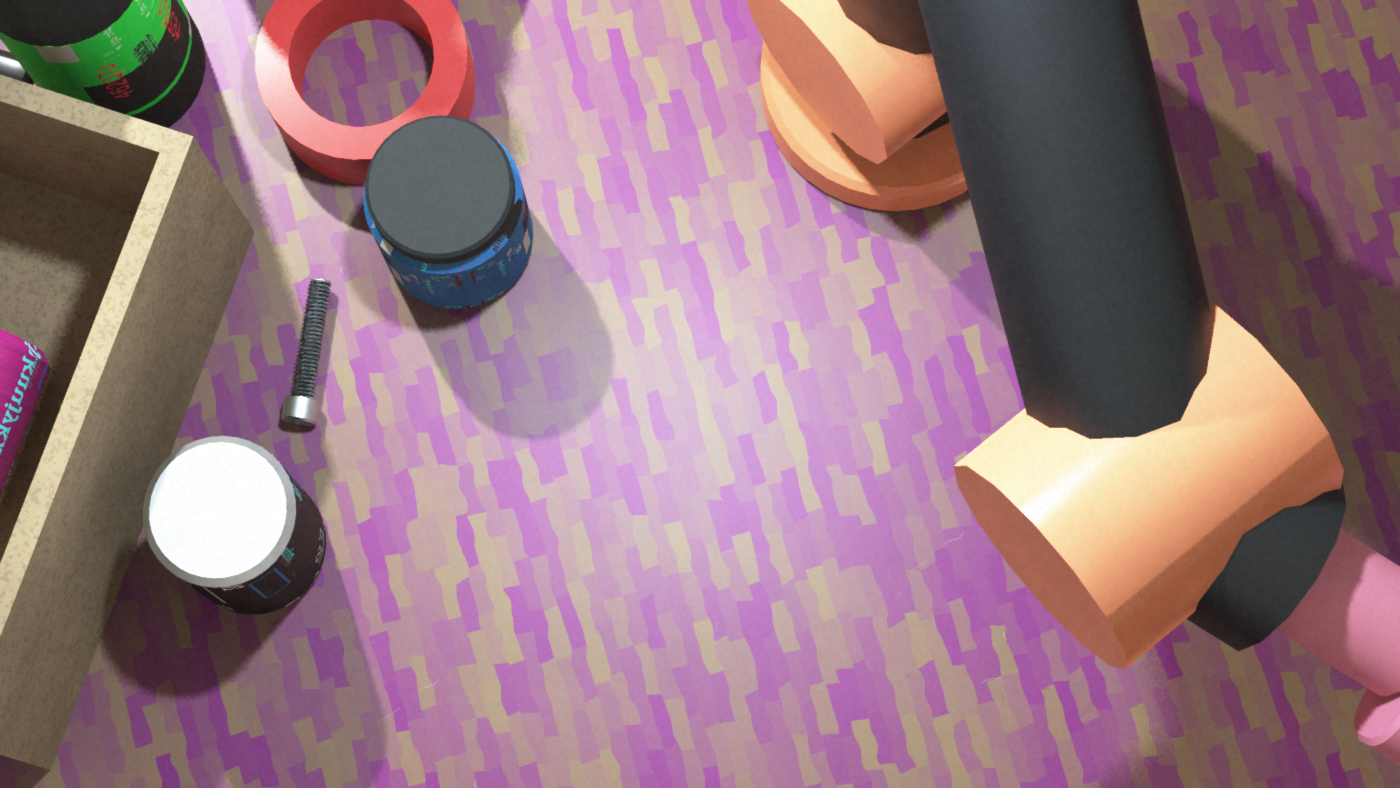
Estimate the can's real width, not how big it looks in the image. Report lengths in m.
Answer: 0.07 metres, roughly.
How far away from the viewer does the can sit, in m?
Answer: It's roughly 1.31 metres from the lens.
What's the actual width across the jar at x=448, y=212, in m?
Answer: Around 0.08 metres across.
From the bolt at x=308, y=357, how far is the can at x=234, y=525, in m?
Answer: Straight line: 0.14 metres.
